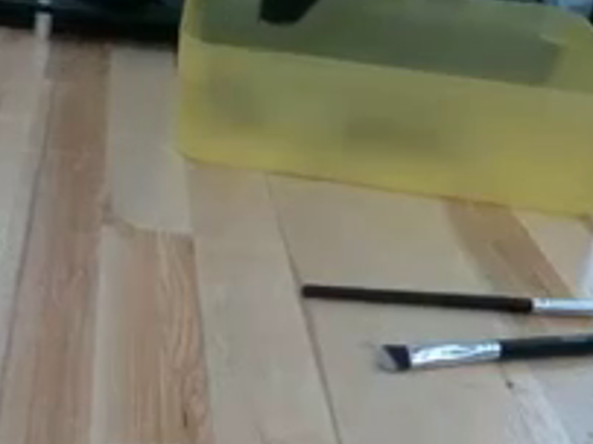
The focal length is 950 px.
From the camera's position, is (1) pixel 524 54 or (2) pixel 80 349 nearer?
(2) pixel 80 349

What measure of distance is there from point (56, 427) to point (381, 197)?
27.0cm

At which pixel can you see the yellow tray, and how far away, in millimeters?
[410, 103], 523 millimeters

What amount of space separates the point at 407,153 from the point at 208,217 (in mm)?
120

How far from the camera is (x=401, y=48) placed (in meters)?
0.671

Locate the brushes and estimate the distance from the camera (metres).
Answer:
(547, 346), 0.427 metres

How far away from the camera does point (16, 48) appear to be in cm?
64.9

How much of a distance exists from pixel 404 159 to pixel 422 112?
0.027 metres

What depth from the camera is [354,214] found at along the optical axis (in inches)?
20.27

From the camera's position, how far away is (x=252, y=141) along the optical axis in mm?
530

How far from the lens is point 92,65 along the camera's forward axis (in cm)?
64.4

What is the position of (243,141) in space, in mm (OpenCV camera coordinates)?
(-30, -43, 530)

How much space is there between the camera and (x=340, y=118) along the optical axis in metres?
0.525

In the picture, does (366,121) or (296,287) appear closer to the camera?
(296,287)

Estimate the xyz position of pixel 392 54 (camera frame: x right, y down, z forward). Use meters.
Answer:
(0.058, -0.109, 0.671)

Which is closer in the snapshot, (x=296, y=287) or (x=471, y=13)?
(x=296, y=287)

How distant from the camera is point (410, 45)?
0.671m

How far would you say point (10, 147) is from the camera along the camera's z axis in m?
0.505

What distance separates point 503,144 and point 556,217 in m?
0.054
